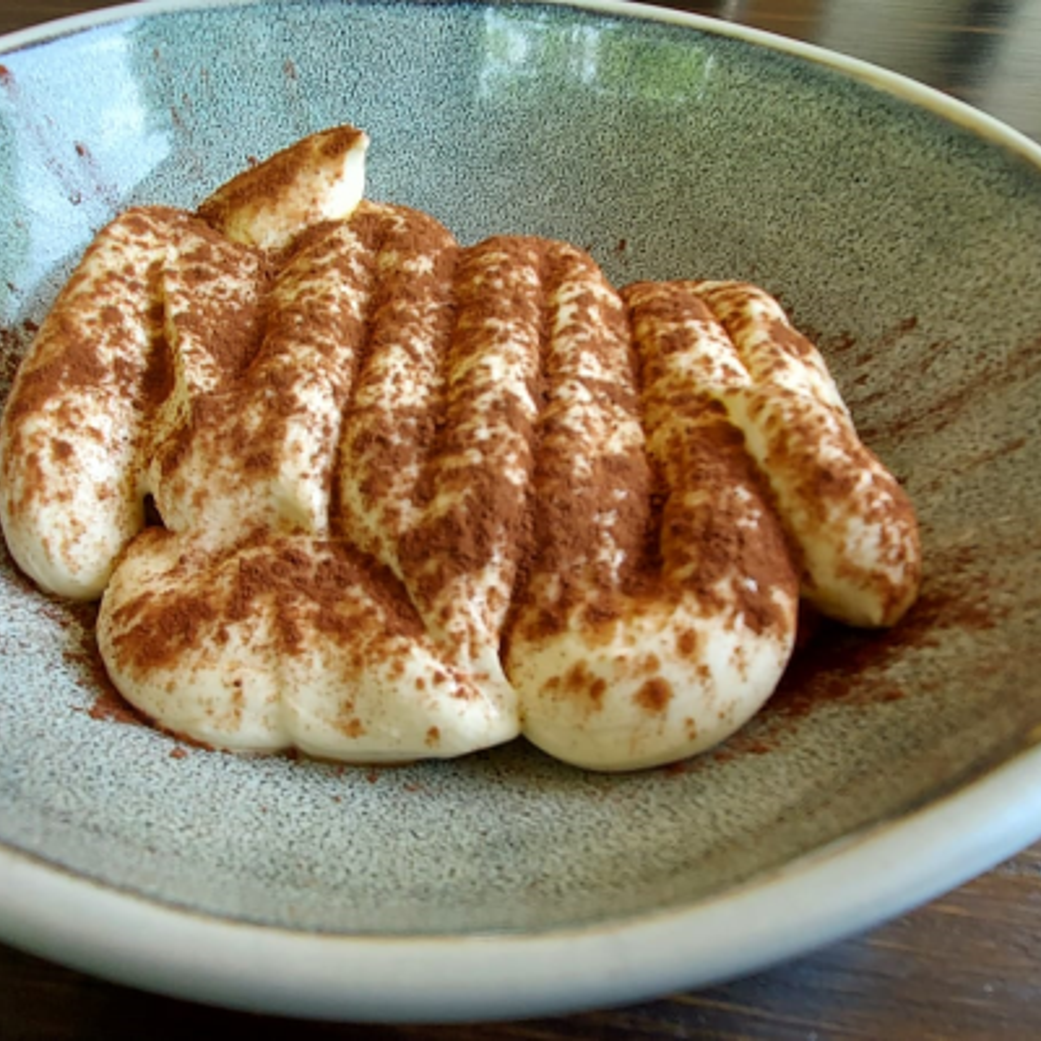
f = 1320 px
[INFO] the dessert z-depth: 0.17 m.
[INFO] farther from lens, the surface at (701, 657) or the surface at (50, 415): The surface at (50, 415).
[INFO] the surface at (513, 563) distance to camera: 0.16 m.
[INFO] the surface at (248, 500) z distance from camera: 0.17 m.
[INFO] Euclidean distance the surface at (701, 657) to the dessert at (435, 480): 0.04 m.
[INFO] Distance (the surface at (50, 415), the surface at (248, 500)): 0.03 m.
